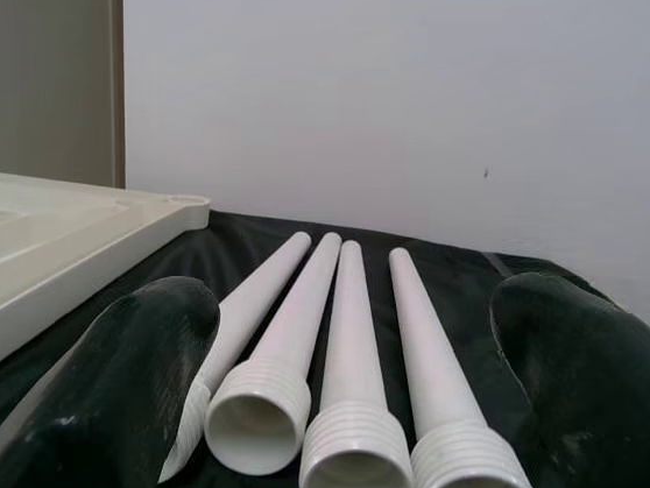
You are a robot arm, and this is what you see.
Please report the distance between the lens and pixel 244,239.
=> Around 53.6 cm.
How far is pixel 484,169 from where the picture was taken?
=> Around 66.3 cm.
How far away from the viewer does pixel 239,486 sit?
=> Around 18.9 cm.
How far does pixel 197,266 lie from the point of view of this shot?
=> Around 43.9 cm.
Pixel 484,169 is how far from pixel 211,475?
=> Around 57.7 cm.
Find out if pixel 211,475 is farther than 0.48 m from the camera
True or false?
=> False.
